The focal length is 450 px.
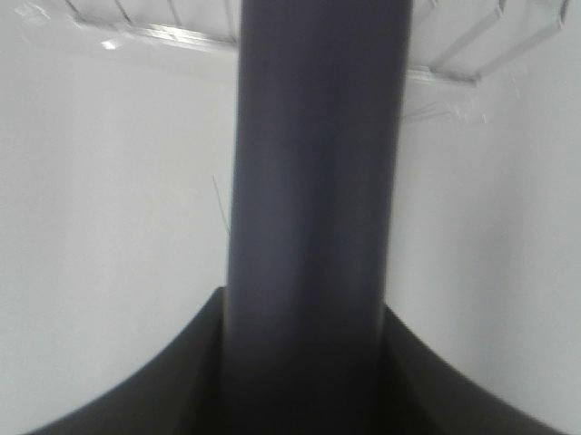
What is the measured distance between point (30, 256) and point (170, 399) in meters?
0.313

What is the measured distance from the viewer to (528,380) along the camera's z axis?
35.2 centimetres

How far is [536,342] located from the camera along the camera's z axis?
35.2 centimetres

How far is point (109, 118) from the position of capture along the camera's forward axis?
33.6 centimetres

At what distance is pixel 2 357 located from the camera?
0.329 meters

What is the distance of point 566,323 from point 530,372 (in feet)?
0.153

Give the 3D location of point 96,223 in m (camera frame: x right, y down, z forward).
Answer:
(-0.141, 0.016, 0.334)

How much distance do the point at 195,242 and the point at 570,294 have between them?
0.290 meters

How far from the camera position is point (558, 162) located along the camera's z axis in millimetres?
355

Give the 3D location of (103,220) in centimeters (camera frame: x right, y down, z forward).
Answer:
(-13.7, 1.4, 33.4)

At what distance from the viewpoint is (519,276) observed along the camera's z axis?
1.156 ft

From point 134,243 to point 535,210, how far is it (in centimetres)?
30.5

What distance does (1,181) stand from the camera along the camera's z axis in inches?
13.00

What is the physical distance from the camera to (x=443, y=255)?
349mm

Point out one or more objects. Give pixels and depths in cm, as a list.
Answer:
- brush handle (319, 181): 8.3 cm
